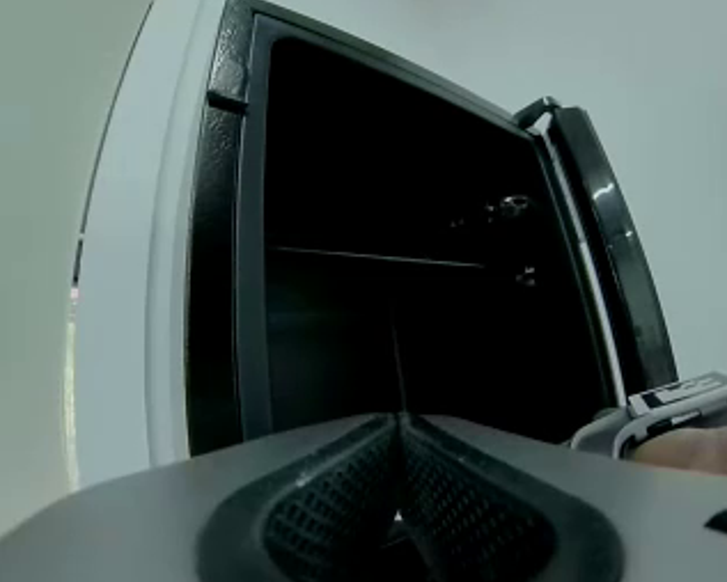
Question: How far is point [645, 356] from me, looking through this camera? Measure in centimetres.
Answer: 27.6 centimeters

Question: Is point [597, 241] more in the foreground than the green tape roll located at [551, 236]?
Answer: Green tape roll not visible

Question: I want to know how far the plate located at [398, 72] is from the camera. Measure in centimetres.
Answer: Can't see any plate

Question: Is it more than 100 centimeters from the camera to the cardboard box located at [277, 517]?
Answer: Cardboard box not visible

